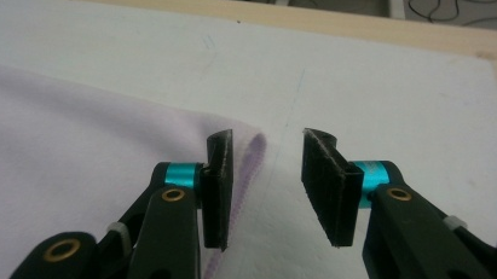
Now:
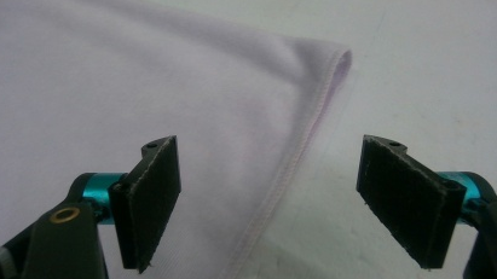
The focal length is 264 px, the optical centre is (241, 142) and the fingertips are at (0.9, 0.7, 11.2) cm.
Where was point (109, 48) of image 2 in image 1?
out of view
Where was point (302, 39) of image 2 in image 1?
[208, 115]
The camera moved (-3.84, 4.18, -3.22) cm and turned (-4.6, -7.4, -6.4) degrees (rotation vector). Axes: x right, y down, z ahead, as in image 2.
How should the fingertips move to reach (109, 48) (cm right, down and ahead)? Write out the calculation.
In image 1: out of view, so can't triangulate
Depth by eye ≈ 22.4 cm
Right of the camera = (x − centre x) × depth / focal length = (109 − 241) × 22.4 / 264 = -11.2 cm
Down from the camera = (y − centre y) × depth / focal length = (48 − 142) × 22.4 / 264 = -8.0 cm
Offset = (right, down, depth) − fingertips = (-11.2, -8.0, 22.4) − (0.9, 0.7, 11.2) = (-12.1, -8.7, 11.2) cm
Between the fingers? no
